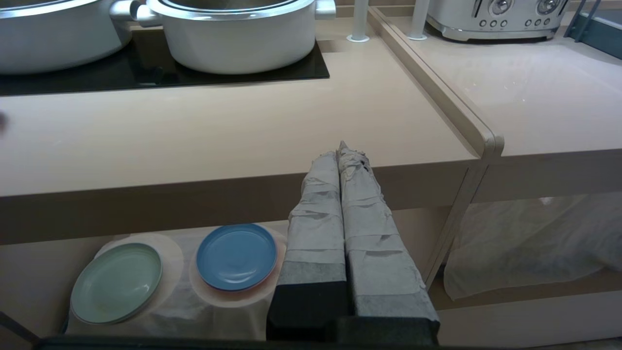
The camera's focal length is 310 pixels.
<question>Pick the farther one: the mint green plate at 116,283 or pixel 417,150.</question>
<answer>The mint green plate at 116,283, by depth.</answer>
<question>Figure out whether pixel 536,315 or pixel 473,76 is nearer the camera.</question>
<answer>Pixel 473,76 is closest.</answer>
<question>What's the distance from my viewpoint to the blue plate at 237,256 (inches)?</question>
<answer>30.0 inches.</answer>
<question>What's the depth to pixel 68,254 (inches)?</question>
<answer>27.9 inches from the camera.</answer>
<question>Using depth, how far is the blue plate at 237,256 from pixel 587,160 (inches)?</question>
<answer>Close to 27.4 inches.</answer>
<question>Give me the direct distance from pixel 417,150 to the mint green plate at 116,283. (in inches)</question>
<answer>About 28.3 inches, straight-line.</answer>
